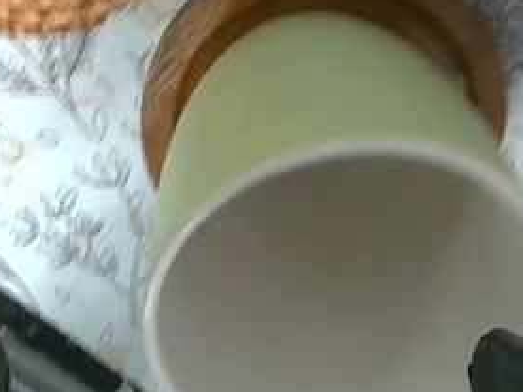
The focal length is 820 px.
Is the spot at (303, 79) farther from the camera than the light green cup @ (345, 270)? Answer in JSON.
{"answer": false}

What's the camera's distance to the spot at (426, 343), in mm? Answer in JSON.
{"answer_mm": 187}

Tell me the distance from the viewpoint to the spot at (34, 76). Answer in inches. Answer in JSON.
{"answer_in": 10}

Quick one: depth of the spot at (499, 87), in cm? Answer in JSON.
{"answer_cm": 24}

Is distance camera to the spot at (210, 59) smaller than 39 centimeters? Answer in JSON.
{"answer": true}

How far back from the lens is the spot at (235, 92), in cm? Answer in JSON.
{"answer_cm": 18}

